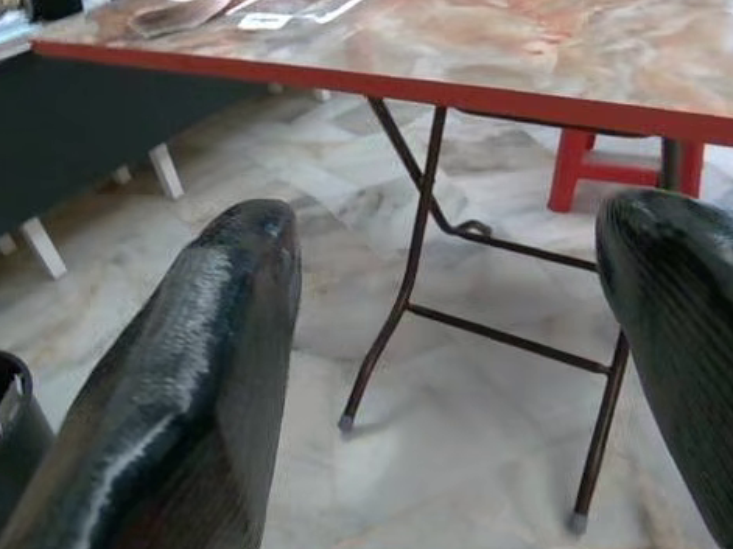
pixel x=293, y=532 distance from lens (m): 0.95
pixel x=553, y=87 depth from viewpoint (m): 0.37
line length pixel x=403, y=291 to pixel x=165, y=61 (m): 0.60
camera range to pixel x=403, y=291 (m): 1.07
